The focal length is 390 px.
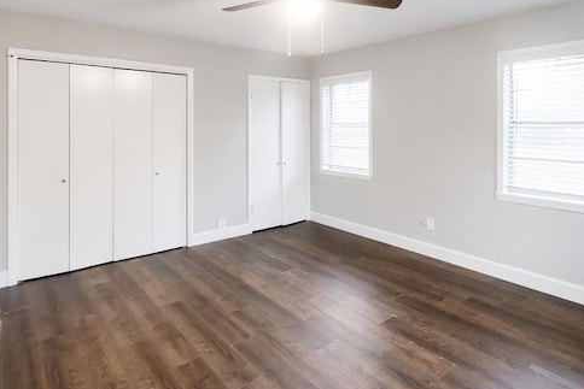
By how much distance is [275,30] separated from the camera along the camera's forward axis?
160 inches

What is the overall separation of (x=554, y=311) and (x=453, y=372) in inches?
52.5

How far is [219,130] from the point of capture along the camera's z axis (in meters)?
4.93

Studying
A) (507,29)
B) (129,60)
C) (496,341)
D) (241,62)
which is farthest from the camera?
(241,62)

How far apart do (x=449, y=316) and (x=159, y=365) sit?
2.06m

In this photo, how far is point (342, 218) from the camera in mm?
5459

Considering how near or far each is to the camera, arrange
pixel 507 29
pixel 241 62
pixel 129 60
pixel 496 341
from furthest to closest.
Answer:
1. pixel 241 62
2. pixel 129 60
3. pixel 507 29
4. pixel 496 341

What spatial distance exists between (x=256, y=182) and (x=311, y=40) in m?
2.01

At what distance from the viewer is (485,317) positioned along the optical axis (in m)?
2.90

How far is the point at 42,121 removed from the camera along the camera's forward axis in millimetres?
3831

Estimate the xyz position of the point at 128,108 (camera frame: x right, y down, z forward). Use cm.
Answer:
(-176, -93, 427)

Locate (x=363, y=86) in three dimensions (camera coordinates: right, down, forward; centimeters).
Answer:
(95, -143, 496)

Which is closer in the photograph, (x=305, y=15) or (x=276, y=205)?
(x=305, y=15)

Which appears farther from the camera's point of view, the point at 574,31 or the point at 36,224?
the point at 36,224

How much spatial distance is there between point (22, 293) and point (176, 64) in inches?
107

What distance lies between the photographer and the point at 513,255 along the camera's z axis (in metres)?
3.53

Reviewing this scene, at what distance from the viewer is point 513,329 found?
8.95 feet

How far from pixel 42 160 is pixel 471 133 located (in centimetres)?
420

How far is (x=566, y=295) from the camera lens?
3160 mm

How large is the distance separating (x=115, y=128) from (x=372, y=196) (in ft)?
10.2

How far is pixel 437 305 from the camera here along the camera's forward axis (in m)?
3.13

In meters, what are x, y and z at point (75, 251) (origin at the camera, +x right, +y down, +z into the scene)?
(-2.19, 0.56, 4.14)

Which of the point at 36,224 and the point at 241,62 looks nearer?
the point at 36,224
